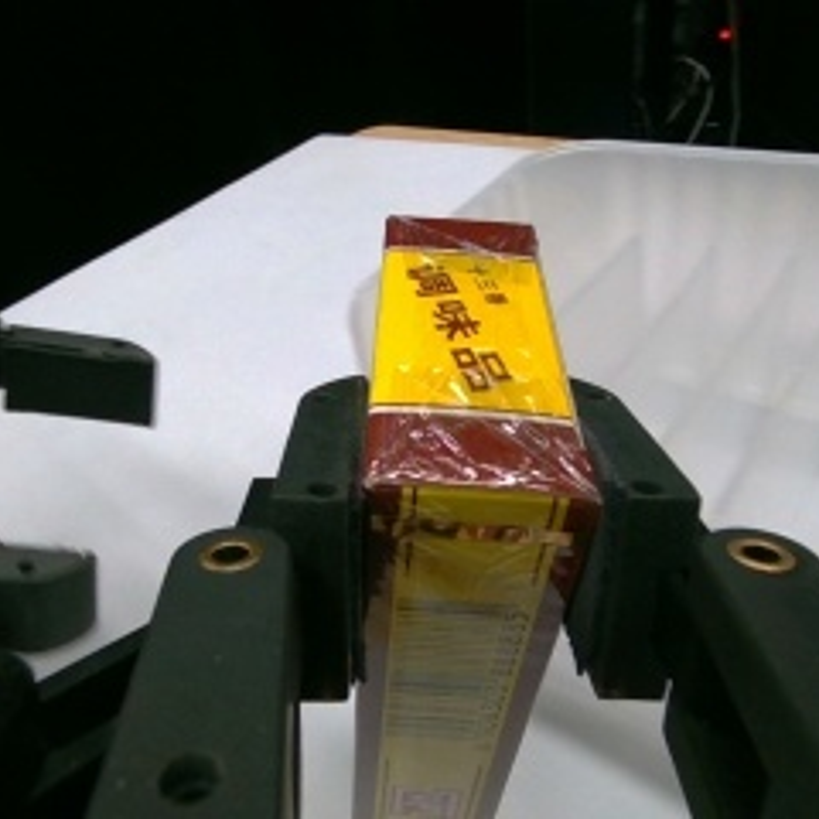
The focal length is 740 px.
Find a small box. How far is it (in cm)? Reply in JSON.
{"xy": [476, 462], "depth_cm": 7.7}
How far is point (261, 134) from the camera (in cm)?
127.6
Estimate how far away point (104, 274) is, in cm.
49.5
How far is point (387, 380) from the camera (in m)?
0.085
